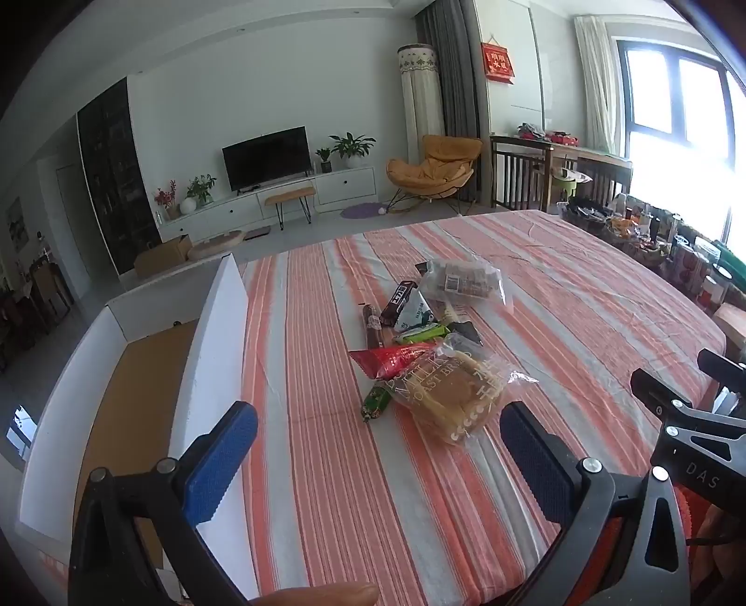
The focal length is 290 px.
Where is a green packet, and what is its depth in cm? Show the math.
Position in the image: (428, 331)
Opposite edges: (394, 340), (445, 327)
Size in pixels = √((445 − 394)² + (340 − 327)²) = 53 px
Real size ≈ 6.3 cm
Depth = focal length × real size / size in pixels = 290 × 6.3 / 53 = 34.5 cm
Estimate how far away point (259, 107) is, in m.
2.079
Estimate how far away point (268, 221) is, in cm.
259.4
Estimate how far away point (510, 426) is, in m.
0.096
